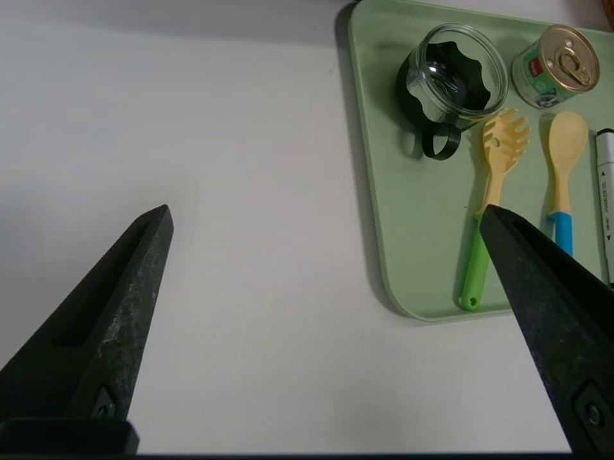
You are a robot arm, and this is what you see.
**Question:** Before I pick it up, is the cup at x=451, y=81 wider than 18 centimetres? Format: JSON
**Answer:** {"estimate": false}

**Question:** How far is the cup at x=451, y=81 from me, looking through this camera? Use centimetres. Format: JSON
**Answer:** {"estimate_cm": 33.1}

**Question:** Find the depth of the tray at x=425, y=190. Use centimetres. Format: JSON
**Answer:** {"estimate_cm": 32.6}

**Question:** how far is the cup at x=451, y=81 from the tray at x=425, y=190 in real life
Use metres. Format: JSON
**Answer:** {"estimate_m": 0.091}

